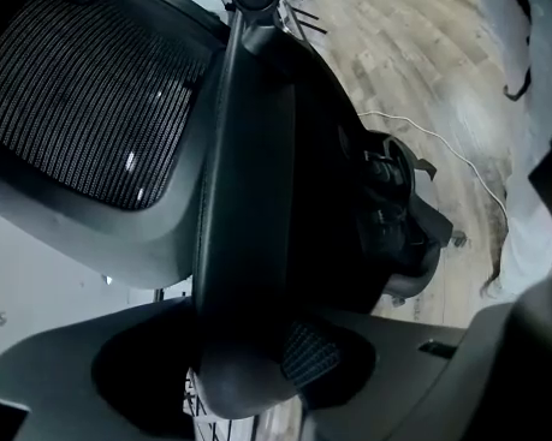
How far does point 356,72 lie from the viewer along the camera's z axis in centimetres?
110.7

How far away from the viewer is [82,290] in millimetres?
2544

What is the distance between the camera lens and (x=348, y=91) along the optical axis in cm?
117.5

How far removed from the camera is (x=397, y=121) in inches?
35.33
